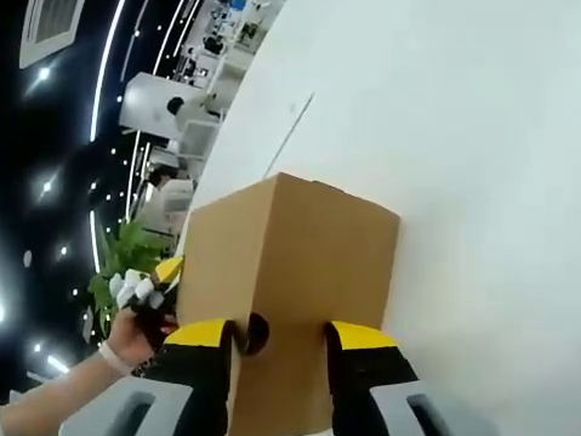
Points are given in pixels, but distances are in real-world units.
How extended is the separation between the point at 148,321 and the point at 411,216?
1.362 ft

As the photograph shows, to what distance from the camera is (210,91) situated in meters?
2.709

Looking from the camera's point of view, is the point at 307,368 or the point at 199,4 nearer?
the point at 307,368

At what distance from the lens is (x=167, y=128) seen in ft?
16.382

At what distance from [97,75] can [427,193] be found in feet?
15.705

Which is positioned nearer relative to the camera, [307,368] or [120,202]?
[307,368]

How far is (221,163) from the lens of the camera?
773 mm

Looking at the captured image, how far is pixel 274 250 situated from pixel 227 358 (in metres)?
0.052

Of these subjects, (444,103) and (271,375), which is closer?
(271,375)

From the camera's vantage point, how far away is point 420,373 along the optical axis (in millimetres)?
121

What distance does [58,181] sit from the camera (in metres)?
2.907

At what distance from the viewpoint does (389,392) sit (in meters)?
0.059

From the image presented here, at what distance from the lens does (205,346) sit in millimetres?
87

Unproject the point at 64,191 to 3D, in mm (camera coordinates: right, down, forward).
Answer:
(-3929, -429, 3141)

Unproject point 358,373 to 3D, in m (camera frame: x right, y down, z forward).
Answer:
(0.024, 0.052, 0.072)

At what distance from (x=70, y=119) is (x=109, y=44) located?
134.9 cm

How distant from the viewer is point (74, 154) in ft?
10.442

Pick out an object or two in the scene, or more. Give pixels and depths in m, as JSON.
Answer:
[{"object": "shoe box", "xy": [288, 247], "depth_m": 0.115}, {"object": "plant", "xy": [126, 247], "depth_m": 0.645}]
